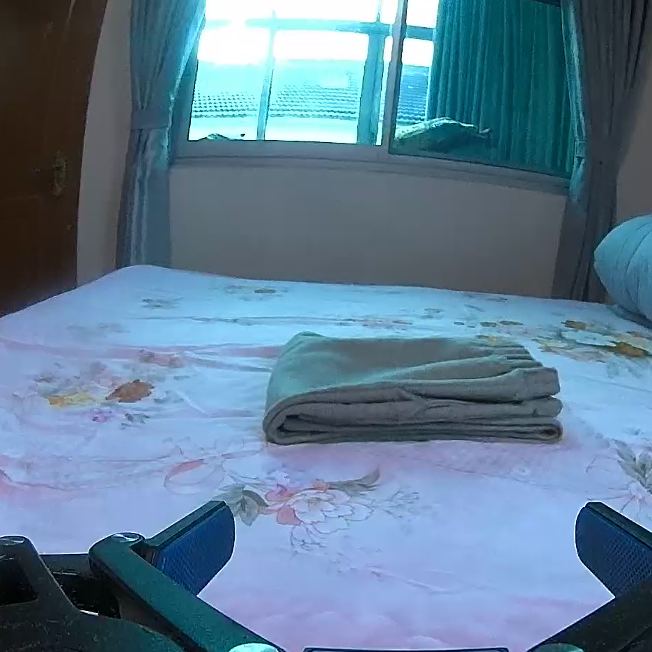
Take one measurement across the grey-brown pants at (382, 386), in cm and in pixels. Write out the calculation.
True size ≈ 31.7 cm
Edge pixels: (267, 388), (559, 384)
Apparent size = sqrt((559 - 267)^2 + (388 - 384)^2) = 292 px
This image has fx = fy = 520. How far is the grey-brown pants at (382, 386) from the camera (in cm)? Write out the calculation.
Distance from the camera = focal length * true size / apparent size = 520 * 31.7 / 292 = 56.5 cm
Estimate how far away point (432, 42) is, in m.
1.876
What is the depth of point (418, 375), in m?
0.552
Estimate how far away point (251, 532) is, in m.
0.328
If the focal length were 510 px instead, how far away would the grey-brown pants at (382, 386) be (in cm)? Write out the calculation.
Distance from the camera = focal length * true size / apparent size = 510 * 31.7 / 292 = 55.4 cm
